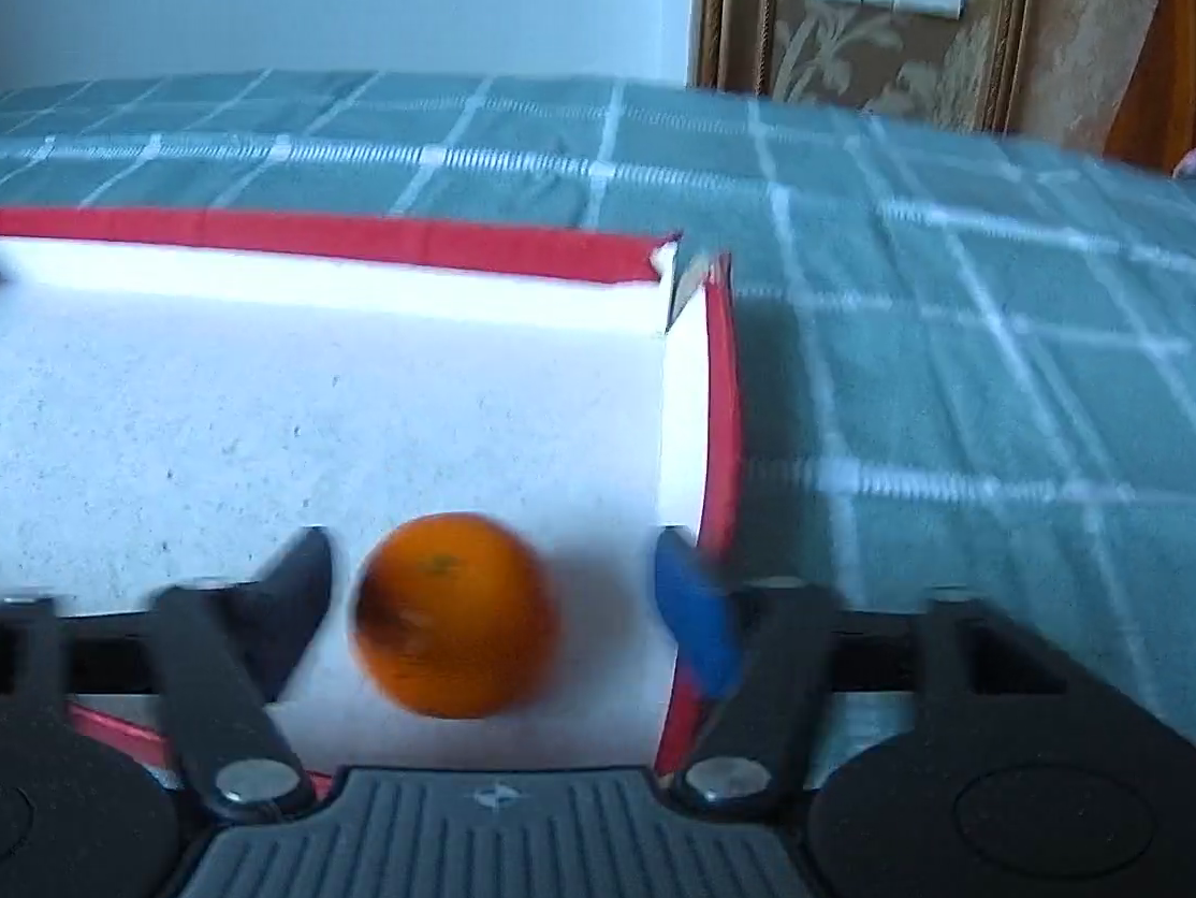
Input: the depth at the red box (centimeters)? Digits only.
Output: 19.7
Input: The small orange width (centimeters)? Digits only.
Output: 4.1
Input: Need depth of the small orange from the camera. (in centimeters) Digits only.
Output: 14.4
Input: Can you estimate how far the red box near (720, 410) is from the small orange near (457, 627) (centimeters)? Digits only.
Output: 9.1
